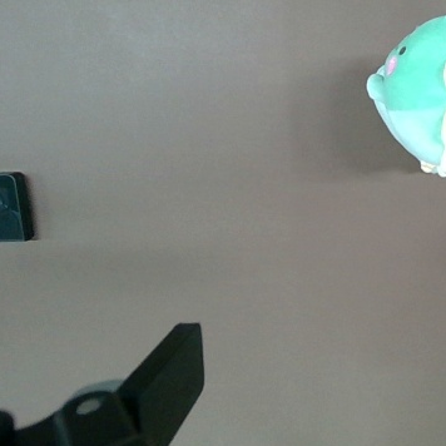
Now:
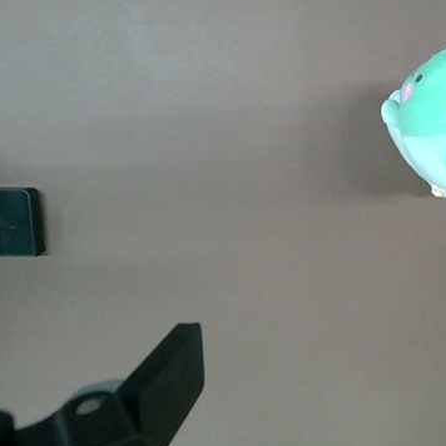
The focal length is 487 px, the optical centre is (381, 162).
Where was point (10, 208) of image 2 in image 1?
out of view
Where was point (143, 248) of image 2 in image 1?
[133, 231]
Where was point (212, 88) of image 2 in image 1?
[196, 67]
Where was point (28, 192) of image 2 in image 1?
[14, 176]
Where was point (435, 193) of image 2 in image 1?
[424, 169]
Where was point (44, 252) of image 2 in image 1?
[33, 237]
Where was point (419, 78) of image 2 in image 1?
[402, 50]
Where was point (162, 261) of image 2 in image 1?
[152, 243]
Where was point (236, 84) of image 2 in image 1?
[220, 62]
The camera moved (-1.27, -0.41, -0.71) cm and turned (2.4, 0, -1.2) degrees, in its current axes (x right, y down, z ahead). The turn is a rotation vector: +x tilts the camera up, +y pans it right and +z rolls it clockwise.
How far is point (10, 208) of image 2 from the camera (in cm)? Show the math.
Match in image 1: out of view, so can't triangulate
Depth by eye ≈ 57.6 cm
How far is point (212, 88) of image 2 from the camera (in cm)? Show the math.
Match in image 1: (196, 67)
Lens distortion: small
Corrected for the turn = (196, 67) rotated by (-2.4, 0, 1.2) degrees = (199, 84)
Disparity in x = 199 - 212 = -13 px
Pixels from centre = 199 - 381 = -182 px
Depth = (focal length × move right - pixels from centre × move ahead) / disparity = (487 × (-1.27) - (-182) × (-0.71)) / (-13) = (-618.49 - 129.22) / (-13) = -747.71 / (-13) = 57.5 cm
